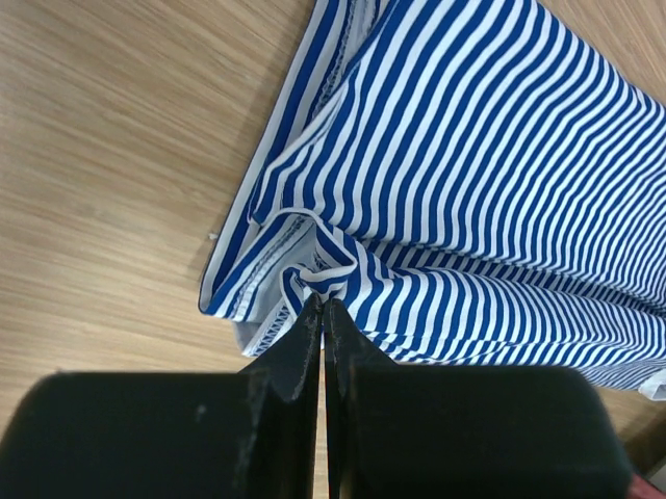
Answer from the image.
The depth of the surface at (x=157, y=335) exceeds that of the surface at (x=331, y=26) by 4 centimeters.
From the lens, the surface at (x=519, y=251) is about 24 centimeters away.
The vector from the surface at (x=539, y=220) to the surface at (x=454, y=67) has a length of 11 centimeters.
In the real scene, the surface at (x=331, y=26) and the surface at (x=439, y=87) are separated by 5 centimeters, point to point.
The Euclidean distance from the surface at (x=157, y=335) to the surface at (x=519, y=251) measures 20 centimeters.
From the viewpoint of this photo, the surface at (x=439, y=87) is 17 centimeters away.
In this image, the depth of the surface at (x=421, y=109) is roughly 17 centimeters.
